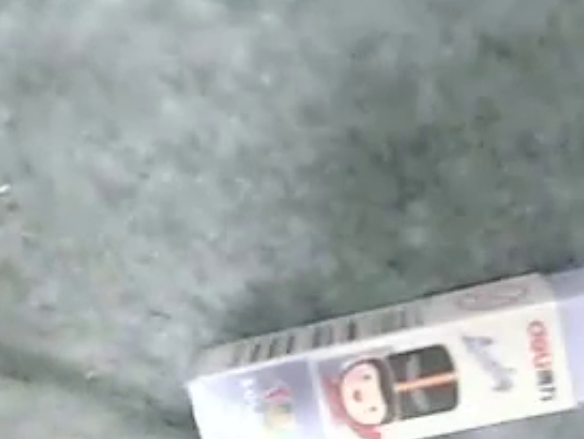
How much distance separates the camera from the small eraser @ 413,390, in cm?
14.1 centimeters
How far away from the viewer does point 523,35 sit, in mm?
137 millimeters
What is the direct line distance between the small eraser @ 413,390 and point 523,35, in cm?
5.3 centimeters
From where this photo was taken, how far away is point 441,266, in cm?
14.7 centimeters
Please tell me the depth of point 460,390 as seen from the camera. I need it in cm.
14.1 centimeters
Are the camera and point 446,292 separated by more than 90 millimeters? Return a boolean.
true
